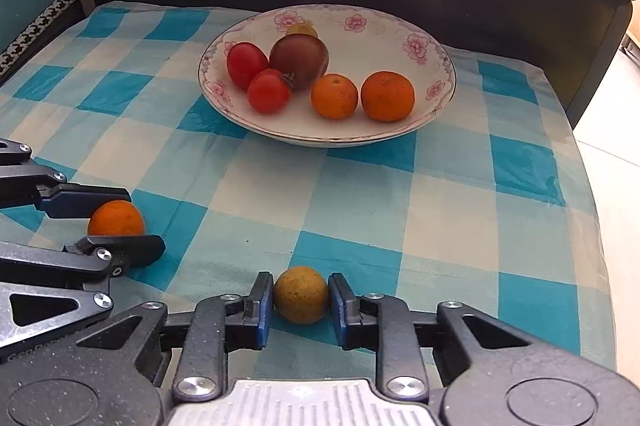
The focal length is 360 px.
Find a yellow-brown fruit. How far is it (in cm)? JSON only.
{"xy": [300, 294], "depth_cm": 12.7}
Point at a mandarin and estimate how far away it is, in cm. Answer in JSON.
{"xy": [116, 218], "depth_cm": 16.0}
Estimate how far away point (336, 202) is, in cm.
19.9
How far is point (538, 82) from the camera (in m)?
0.28
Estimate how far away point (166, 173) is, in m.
0.22
